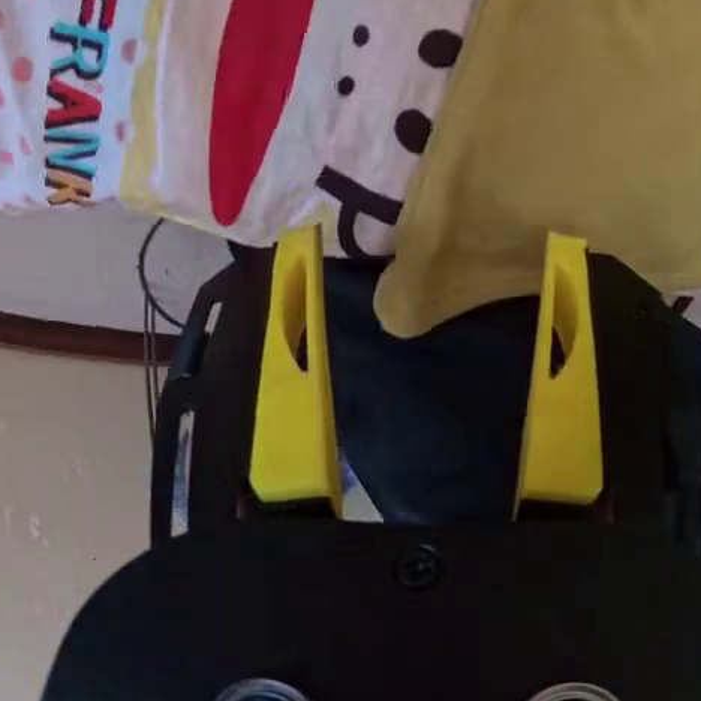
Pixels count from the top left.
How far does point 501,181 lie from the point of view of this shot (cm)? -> Point 501,181 sits about 20 cm away.
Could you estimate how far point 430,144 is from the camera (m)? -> Estimated at 0.17 m.
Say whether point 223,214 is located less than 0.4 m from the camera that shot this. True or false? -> True.
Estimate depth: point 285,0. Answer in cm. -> About 12 cm.
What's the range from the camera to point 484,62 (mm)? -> 150 mm from the camera.
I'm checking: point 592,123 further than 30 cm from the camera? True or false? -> False.
